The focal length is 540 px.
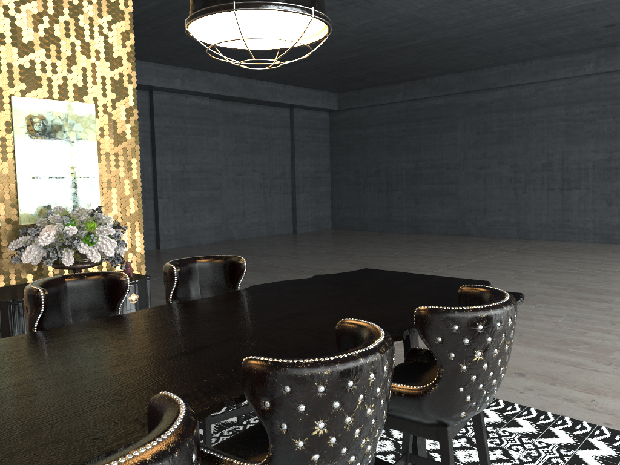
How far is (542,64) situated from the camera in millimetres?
12673

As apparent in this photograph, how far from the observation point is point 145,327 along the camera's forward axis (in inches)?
91.1

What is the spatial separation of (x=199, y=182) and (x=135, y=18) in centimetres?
541

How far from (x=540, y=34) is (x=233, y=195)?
8456 mm

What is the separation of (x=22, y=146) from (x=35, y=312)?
2705 mm

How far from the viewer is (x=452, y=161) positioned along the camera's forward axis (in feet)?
47.9

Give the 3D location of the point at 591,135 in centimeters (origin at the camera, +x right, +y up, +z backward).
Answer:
(641, 208, -1224)

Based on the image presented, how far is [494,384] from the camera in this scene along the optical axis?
6.22ft

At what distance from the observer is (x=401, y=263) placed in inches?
395

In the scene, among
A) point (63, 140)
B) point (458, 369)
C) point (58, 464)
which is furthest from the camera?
point (63, 140)

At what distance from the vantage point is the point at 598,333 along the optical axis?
5241 millimetres

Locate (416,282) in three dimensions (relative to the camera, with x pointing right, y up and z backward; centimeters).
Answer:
(64, -33, -319)

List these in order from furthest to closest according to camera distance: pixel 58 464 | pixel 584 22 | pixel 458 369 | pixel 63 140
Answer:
pixel 584 22, pixel 63 140, pixel 458 369, pixel 58 464

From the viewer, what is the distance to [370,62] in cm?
1268

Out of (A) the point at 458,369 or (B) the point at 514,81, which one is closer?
(A) the point at 458,369

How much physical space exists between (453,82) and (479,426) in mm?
13305

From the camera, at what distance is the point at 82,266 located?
4370 mm

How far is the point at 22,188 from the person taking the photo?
179 inches

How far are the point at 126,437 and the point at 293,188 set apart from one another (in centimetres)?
1529

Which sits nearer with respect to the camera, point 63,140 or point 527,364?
point 527,364

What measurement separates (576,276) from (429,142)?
751 centimetres

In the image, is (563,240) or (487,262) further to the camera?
(563,240)

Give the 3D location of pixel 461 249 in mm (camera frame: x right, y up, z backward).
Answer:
(3336, -488, -11858)
